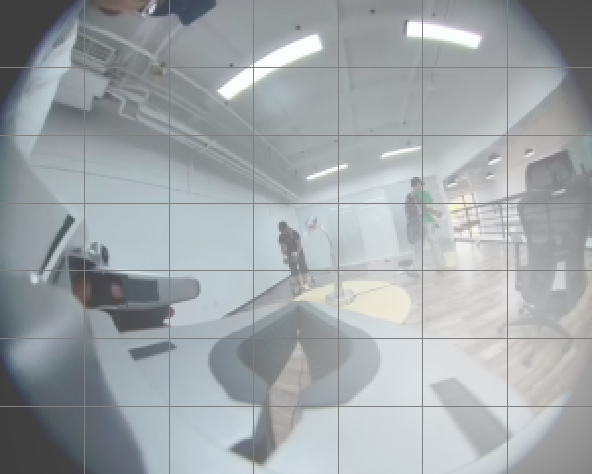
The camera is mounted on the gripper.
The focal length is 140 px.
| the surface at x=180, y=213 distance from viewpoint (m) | 1.82 |
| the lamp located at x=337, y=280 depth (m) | 0.68 |
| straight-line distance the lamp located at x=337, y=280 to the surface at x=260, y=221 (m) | 3.38 |
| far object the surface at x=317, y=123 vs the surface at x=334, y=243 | surface at x=334, y=243 |
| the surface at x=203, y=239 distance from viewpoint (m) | 2.12 |
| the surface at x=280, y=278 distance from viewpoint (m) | 3.98 |
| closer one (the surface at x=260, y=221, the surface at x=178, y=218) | surface at x=178, y=218 |
